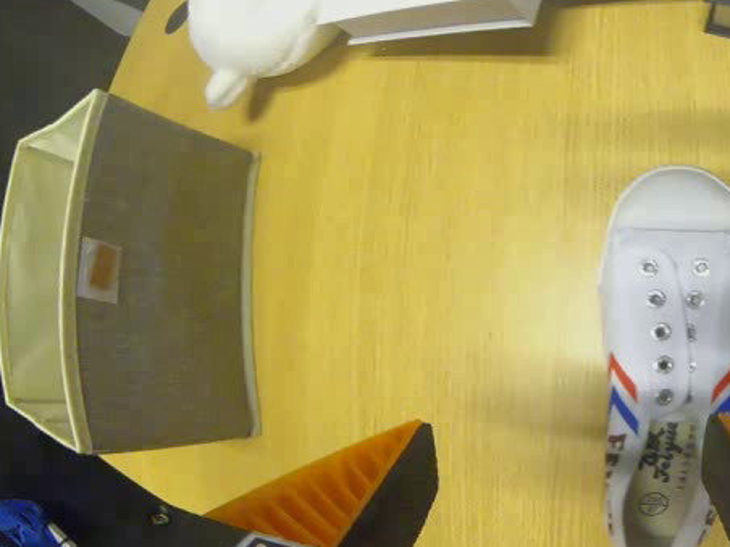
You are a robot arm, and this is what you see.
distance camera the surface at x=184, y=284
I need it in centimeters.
39.7 cm
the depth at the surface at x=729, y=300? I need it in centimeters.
20.9 cm
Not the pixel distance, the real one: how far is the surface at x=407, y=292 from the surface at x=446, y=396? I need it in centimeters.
8.6 cm
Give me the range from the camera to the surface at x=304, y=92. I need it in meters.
0.459 m
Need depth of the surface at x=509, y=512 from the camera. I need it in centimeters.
31.9 cm
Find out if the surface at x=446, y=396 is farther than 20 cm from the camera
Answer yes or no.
Yes
